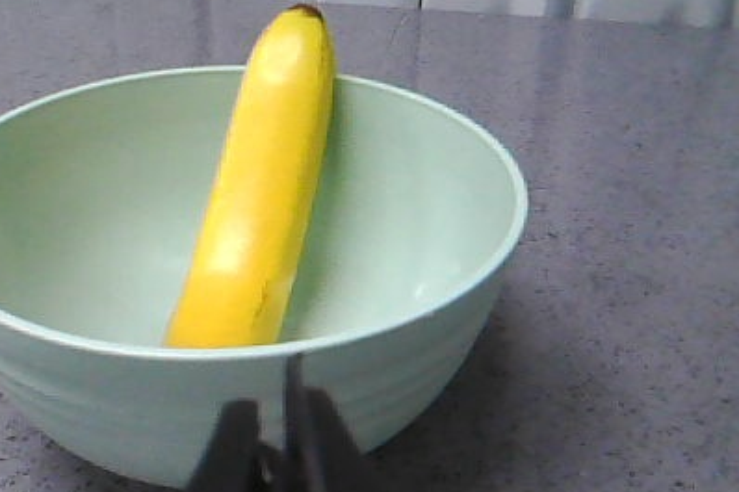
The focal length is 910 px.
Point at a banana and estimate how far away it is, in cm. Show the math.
Location: (236, 292)
Edge pixels: (217, 169), (313, 198)
Size in pixels = √((313 − 217)² + (198 − 169)²) = 100 px
True size ≈ 3.8 cm
Distance from the camera = focal length × true size ÷ size in pixels = 910 × 3.8 ÷ 100 = 34.6 cm
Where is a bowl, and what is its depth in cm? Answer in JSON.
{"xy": [58, 220], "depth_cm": 37.0}
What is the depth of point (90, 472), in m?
0.324
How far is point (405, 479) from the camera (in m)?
0.320
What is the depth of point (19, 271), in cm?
34.7
